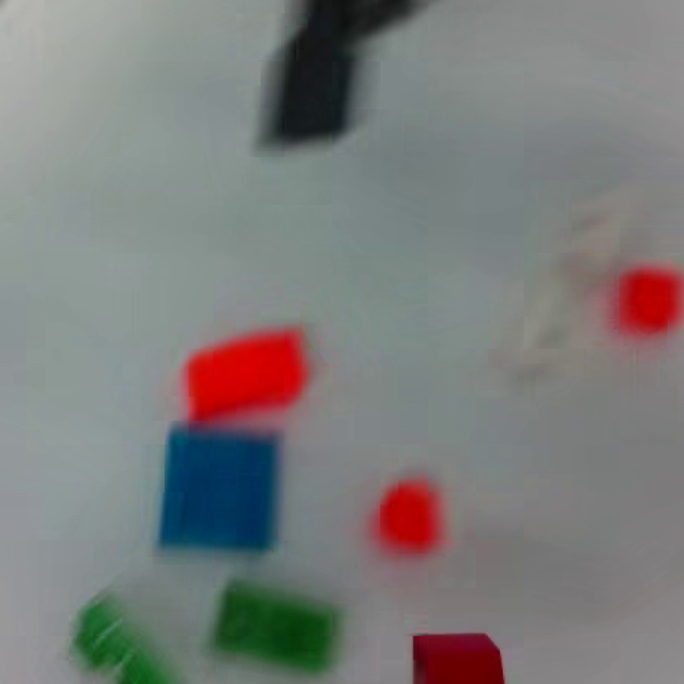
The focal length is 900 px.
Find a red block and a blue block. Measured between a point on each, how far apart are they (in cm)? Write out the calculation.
Red block: pixel (255, 370), depth ~ 27.5 cm
Blue block: pixel (222, 473), depth ~ 26.2 cm
Difference across the image ~ 3.1 cm
Depth difference = 27.5 - 26.2 = 1.3 cm
Total distance = sqrt(difference across the image**2 + depth difference**2) = sqrt(3.1**2 + 1.3**2) = 3.4 cm
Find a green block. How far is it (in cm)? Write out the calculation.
Pixel: (282, 627)
Opposite edges: (219, 613), (337, 641)
Apparent size = sqrt((337 - 219)**2 + (641 - 613)**2) = 121 px
Physical size ~ 3.4 cm
Distance from the camera = focal length * physical size / apparent size = 900 * 3.4 / 121 = 25.3 cm
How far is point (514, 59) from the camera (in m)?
0.330
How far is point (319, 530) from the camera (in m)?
0.264
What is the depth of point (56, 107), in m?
0.303
